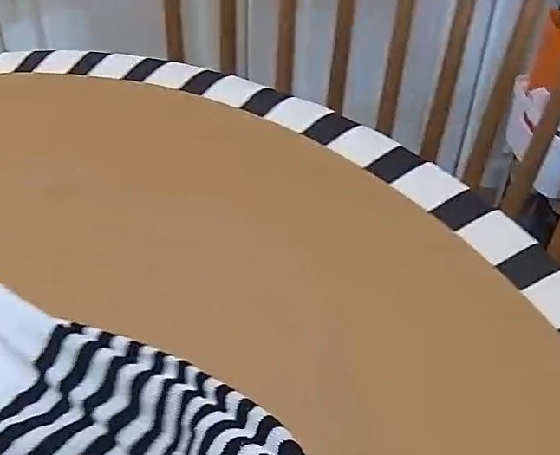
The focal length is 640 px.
**Question:** Let me know the depth of the table at pixel x=241, y=237.
**Answer:** Approximately 30.1 centimeters.

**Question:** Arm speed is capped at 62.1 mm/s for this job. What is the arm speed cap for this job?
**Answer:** 62.1 mm/s

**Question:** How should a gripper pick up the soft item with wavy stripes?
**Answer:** Pinch a fold gently and lift slowly.

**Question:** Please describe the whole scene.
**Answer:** A plain tan surface with a curved, black-and-white striped edge fills most of the view. A black-and-white striped fabric item with a white part beside it sits at the lower left. Behind the surface are upright wooden slats, with an orange and white item partly visible at the upper right.

